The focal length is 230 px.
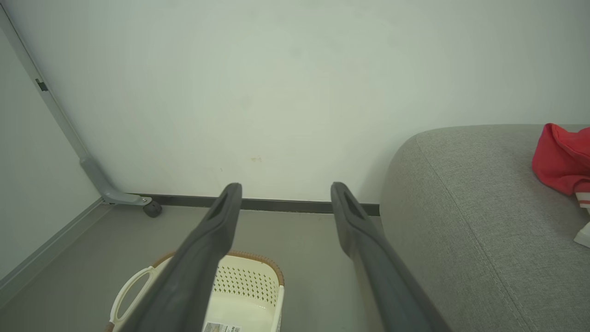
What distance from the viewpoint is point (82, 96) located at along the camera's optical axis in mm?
656

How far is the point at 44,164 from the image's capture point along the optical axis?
65.8cm

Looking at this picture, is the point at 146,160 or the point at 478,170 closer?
the point at 478,170

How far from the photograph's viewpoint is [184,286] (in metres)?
0.062

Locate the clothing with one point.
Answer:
[560, 159]

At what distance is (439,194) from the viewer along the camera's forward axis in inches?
12.67

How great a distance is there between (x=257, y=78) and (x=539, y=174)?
0.535 m

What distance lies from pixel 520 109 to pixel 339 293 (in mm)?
570

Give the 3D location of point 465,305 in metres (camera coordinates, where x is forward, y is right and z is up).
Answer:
(0.222, 0.175, -0.125)

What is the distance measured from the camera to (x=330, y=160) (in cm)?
63.5

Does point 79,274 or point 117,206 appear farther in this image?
point 117,206

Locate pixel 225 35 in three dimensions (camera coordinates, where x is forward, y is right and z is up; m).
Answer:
(0.497, -0.152, 0.328)

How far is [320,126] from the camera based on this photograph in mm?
583

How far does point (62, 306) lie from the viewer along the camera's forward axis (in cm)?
56.1

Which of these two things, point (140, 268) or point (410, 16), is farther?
point (140, 268)

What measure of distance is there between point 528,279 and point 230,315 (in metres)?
0.526

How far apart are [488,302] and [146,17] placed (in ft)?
2.553

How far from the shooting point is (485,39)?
0.406 meters

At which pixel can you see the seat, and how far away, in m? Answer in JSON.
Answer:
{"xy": [465, 217], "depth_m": 0.271}
